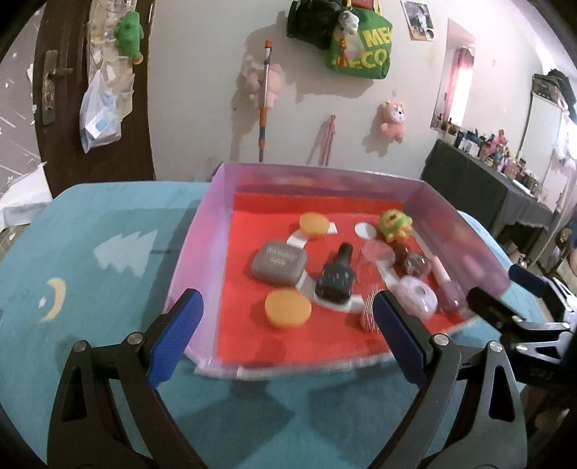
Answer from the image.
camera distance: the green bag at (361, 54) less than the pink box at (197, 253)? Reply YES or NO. NO
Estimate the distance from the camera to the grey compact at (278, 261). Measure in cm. Close to 20.9 cm.
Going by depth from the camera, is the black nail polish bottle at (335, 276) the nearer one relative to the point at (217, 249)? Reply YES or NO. YES
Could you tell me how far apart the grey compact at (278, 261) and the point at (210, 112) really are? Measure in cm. Best guess: 113.8 cm.
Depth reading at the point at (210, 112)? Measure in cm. It's 103.7 cm away.
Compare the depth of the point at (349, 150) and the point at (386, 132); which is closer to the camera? The point at (386, 132), by the look of it.
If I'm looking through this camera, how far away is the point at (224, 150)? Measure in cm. Depth: 118.8 cm.
